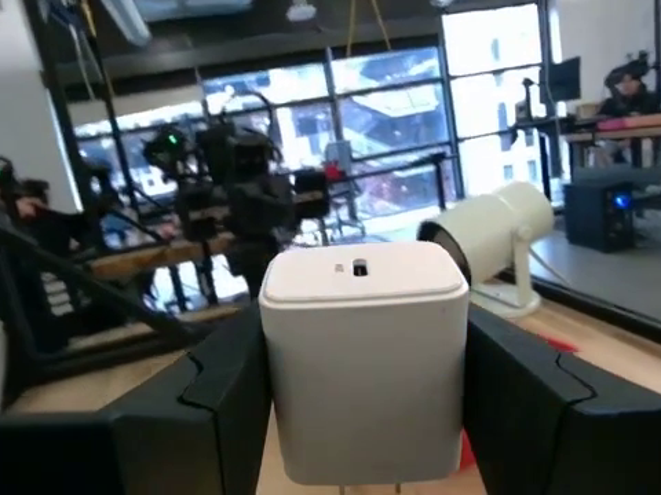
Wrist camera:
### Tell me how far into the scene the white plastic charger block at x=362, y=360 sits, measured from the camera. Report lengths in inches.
approximately 3.3 in

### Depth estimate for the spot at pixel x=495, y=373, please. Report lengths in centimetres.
approximately 7.9 cm

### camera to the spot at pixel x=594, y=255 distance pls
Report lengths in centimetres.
approximately 304.1 cm

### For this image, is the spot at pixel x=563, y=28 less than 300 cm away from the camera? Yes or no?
no

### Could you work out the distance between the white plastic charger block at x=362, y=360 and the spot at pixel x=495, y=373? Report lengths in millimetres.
approximately 24 mm

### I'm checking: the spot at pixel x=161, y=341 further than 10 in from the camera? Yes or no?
yes

